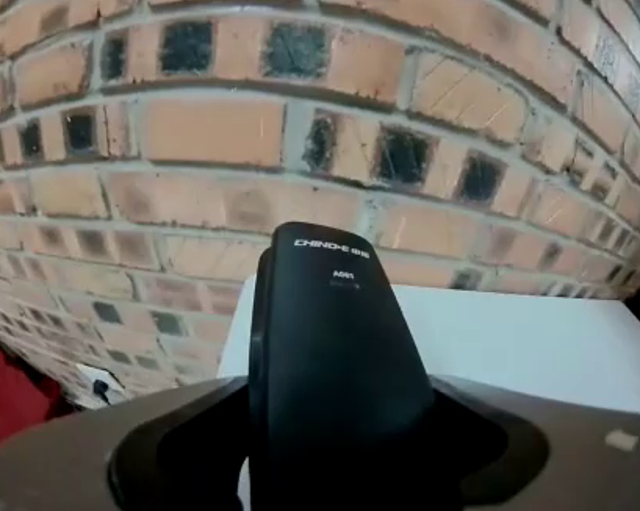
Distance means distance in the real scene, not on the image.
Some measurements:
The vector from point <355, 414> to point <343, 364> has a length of 0.021 meters.
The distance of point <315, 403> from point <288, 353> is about 0.023 meters.
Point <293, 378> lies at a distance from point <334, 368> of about 0.017 meters.
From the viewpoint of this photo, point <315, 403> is 0.080 meters away.
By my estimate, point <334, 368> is 0.091 meters from the camera.
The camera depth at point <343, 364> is 0.093 meters.
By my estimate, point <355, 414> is 0.079 meters from the camera.
